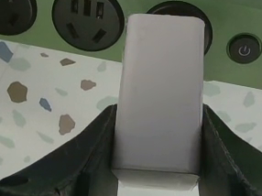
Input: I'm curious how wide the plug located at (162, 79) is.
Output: 3 centimeters
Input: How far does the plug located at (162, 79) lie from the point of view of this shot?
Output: 13 centimeters
